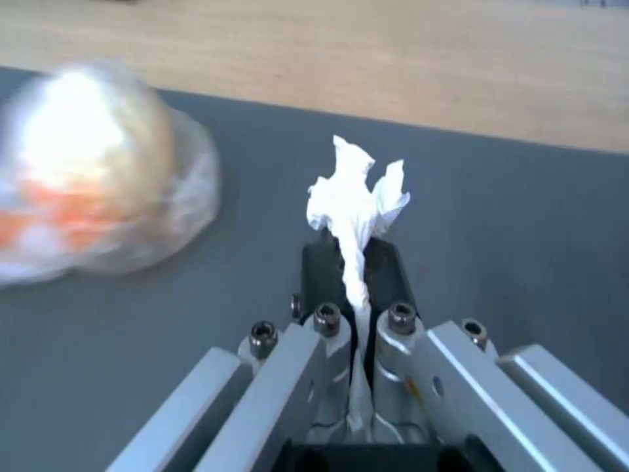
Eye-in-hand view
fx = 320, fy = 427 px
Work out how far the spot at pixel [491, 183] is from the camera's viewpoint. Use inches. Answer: About 8.4 inches.
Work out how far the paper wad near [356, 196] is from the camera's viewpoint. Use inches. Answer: About 5.1 inches.
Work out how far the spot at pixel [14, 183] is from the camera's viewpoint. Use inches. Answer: About 5.8 inches.
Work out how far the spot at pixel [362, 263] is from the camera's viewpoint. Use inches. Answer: About 4.6 inches.
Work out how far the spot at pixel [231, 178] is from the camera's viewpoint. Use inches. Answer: About 8.2 inches.
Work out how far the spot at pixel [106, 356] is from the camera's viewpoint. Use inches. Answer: About 5.8 inches.
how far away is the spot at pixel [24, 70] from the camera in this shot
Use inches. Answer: About 10.6 inches.
